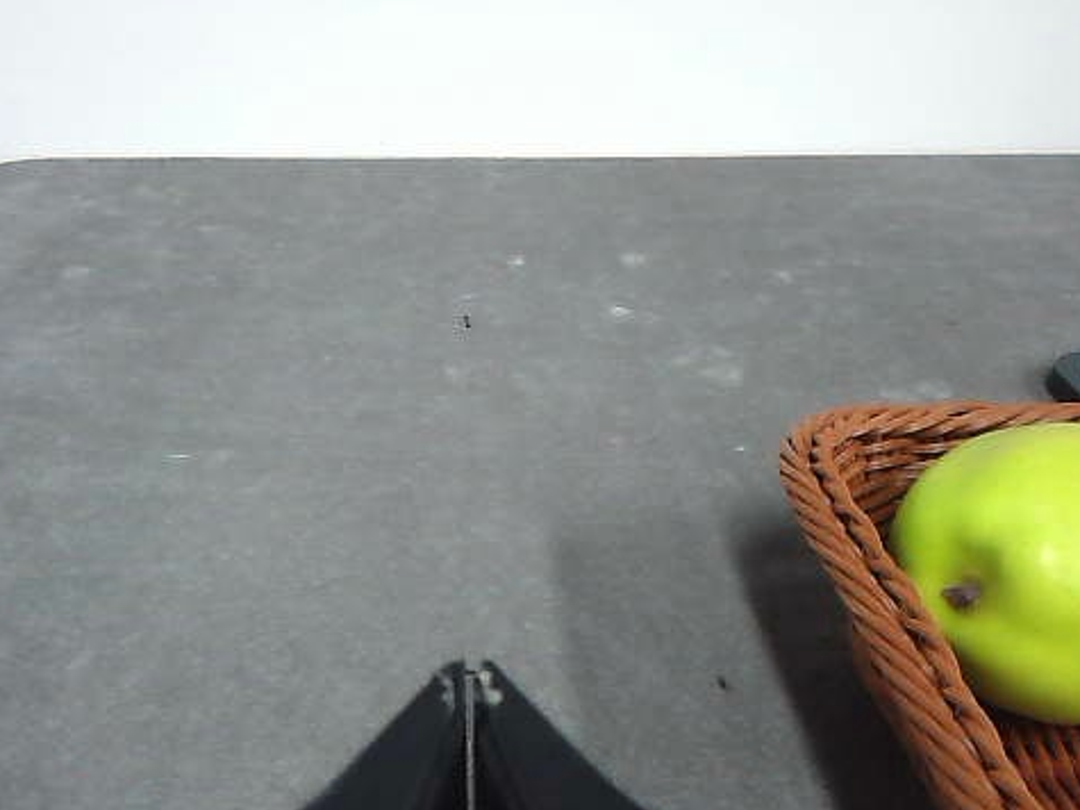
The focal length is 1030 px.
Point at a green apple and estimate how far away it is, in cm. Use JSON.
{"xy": [1042, 567], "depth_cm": 22.9}
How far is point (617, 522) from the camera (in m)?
0.367
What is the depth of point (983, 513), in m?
0.240
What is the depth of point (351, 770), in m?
0.100
